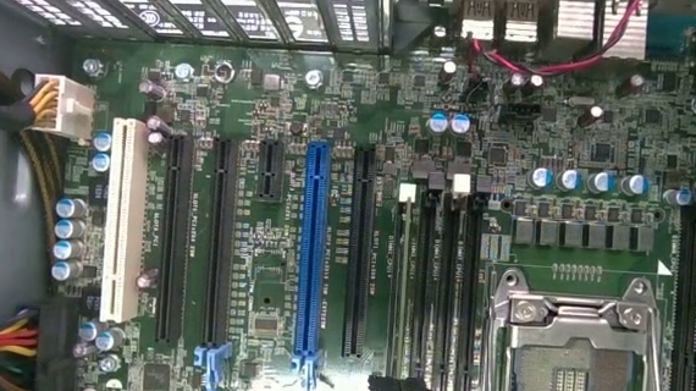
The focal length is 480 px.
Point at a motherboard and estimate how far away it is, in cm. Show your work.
Pixel: (320, 224)
Edge pixels: (79, 270), (676, 283)
Apparent size = sqrt((676 - 79)^2 + (283 - 270)^2) = 597 px
Real size ≈ 26.5 cm
Distance from the camera = focal length * real size / apparent size = 480 * 26.5 / 597 = 21.3 cm
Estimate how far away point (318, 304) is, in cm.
20.8
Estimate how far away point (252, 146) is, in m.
0.214
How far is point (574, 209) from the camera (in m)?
0.211
